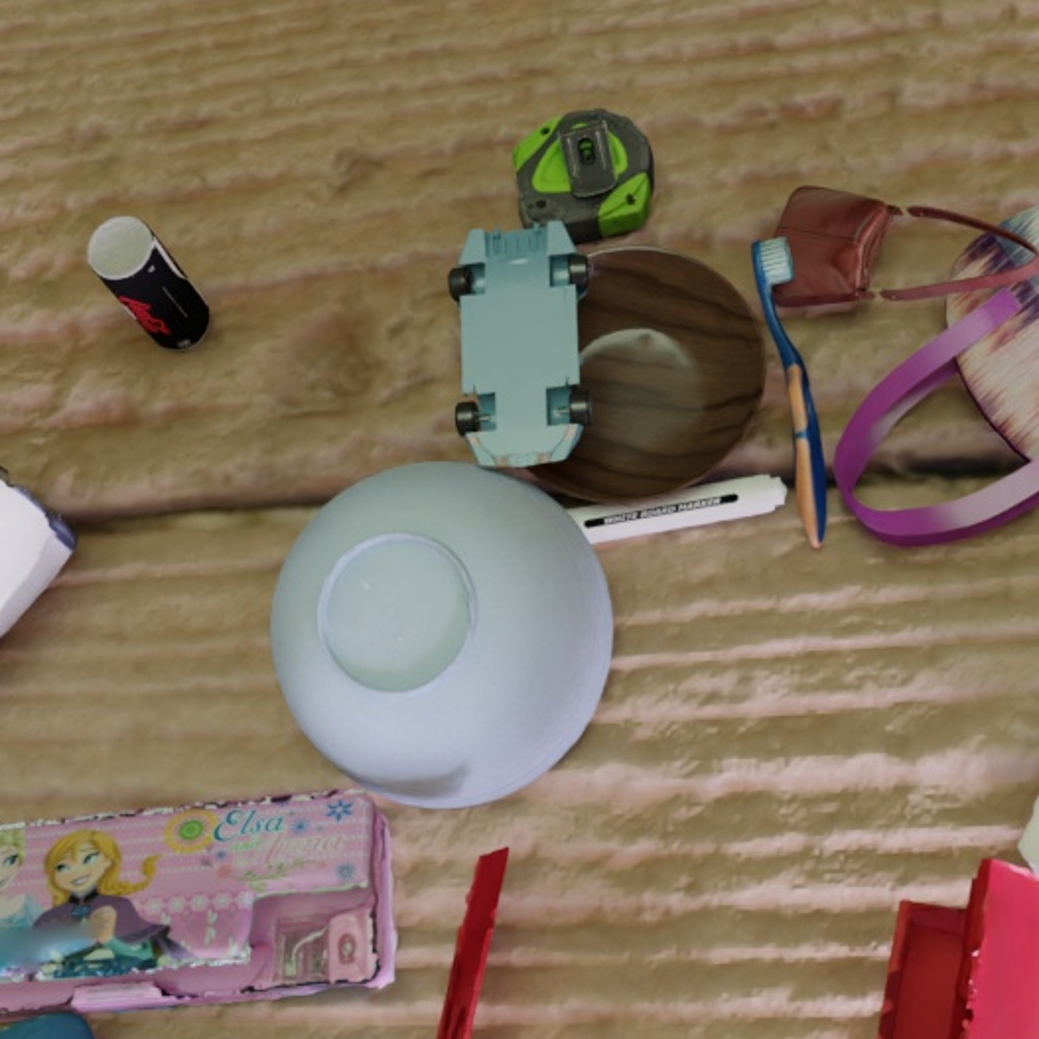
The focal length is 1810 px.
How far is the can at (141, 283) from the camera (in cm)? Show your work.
Edge pixels: (99, 224), (199, 342)
Physical span across the line of sight ≈ 7.1 cm
Span in pixels = √((199 - 99)² + (342 - 224)²) = 155 px
Depth = focal length · physical span / span in pixels = 1810 · 7.1 / 155 = 82.9 cm
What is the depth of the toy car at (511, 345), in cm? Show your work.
Edge pixels: (520, 229), (518, 469)
Physical span across the line of sight ≈ 10.3 cm
Span in pixels = √((520 - 518)² + (469 - 229)²) = 240 px
Depth = focal length · physical span / span in pixels = 1810 · 10.3 / 240 = 77.7 cm
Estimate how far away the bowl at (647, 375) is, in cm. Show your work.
Edge pixels: (684, 255), (611, 503)
Physical span across the line of sight ≈ 11.3 cm
Span in pixels = √((684 - 611)² + (503 - 255)²) = 259 px
Depth = focal length · physical span / span in pixels = 1810 · 11.3 / 259 = 79.0 cm
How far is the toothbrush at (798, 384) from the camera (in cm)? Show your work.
Edge pixels: (768, 238), (819, 547)
Physical span across the line of sight ≈ 13.3 cm
Span in pixels = √((819 - 768)² + (547 - 238)²) = 313 px
Depth = focal length · physical span / span in pixels = 1810 · 13.3 / 313 = 76.9 cm
